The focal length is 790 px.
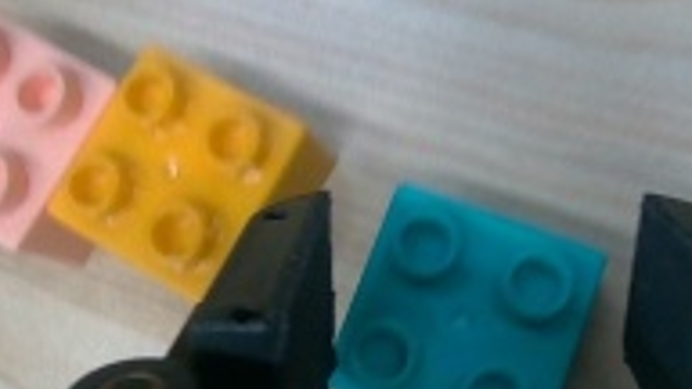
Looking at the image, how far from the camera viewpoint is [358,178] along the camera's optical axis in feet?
0.445

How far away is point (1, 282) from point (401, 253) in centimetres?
8.1

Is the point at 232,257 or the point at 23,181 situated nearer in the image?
the point at 232,257

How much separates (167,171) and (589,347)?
0.234 ft

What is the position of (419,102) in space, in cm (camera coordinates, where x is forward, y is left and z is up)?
(13.6, -1.3, 1.6)

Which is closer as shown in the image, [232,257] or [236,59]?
[232,257]

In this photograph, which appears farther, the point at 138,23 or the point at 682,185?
the point at 138,23

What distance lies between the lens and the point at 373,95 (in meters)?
0.139

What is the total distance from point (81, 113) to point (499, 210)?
6.9cm

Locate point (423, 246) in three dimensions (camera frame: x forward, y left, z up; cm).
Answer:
(11.5, -1.2, -0.8)

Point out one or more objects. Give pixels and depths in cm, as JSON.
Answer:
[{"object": "yellow plastic block", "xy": [185, 174], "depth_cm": 12.3}, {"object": "small teal plastic block", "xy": [470, 325], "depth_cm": 11.1}]

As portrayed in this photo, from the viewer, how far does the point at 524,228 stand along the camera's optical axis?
4.41 inches

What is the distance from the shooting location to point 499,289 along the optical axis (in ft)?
0.364

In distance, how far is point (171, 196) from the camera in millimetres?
122

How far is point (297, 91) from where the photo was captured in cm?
14.2

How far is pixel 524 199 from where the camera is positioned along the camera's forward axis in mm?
128

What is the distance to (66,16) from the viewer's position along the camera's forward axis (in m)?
0.158
